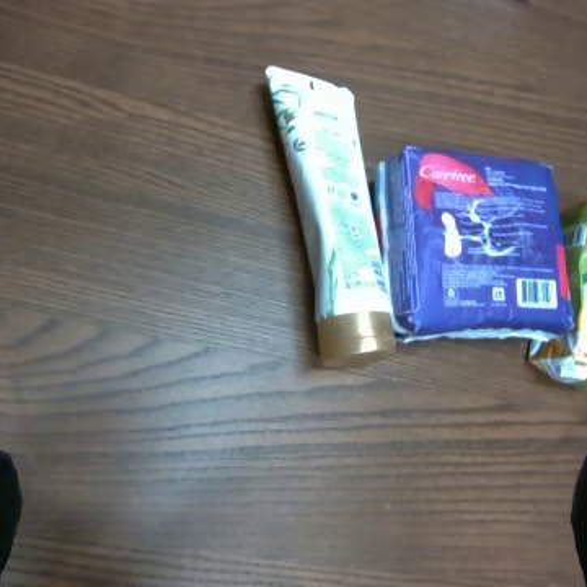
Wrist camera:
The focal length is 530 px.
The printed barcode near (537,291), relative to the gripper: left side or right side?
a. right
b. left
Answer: a. right
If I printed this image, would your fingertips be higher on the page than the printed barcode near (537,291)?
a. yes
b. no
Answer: b. no
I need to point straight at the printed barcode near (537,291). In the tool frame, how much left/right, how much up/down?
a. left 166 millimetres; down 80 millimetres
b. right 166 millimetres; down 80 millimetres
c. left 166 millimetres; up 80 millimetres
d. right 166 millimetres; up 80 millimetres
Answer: b. right 166 millimetres; down 80 millimetres
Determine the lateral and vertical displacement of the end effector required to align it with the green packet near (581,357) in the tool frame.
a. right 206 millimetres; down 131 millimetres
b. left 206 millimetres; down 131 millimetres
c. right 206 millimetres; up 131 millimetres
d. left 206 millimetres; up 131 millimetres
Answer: a. right 206 millimetres; down 131 millimetres
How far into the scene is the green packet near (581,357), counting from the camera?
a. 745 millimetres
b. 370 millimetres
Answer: b. 370 millimetres
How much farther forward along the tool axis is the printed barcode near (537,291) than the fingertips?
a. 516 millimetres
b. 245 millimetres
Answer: b. 245 millimetres
